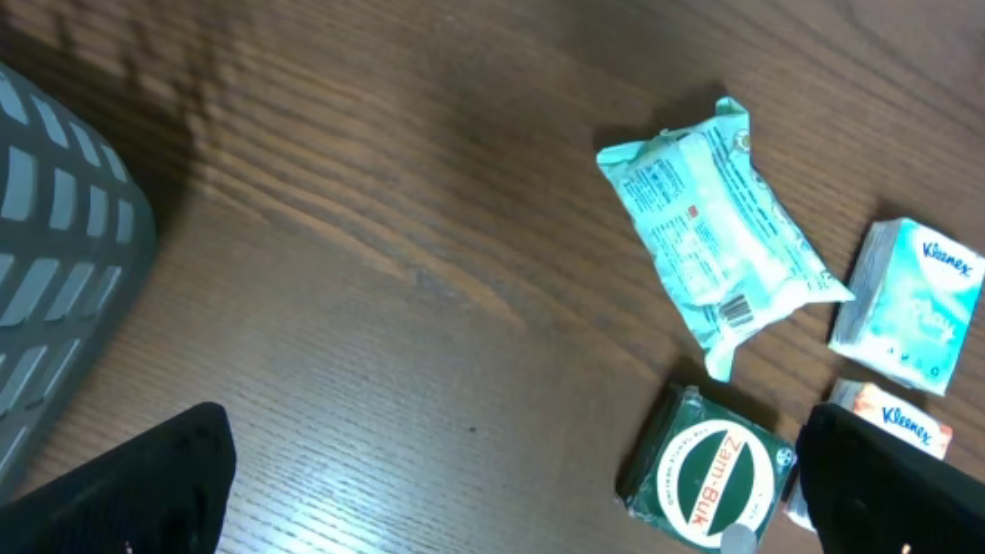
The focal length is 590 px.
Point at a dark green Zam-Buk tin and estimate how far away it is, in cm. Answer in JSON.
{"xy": [701, 482], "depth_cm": 26.7}
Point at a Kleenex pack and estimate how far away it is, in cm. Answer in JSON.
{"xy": [918, 274], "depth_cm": 28.6}
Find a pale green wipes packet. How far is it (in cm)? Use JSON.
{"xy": [743, 272], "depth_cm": 27.2}
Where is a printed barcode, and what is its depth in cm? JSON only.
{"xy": [734, 310], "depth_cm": 27.3}
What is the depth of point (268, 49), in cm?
30.1
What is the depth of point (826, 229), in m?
0.317
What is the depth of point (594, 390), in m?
0.293
